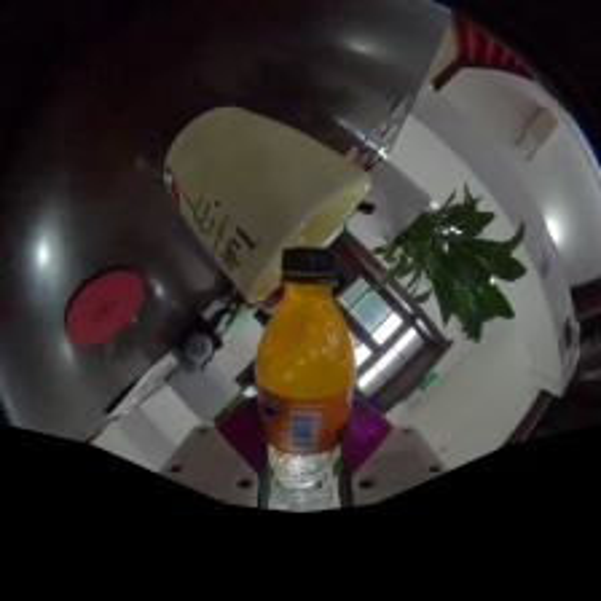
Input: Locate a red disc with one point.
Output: (108, 304)
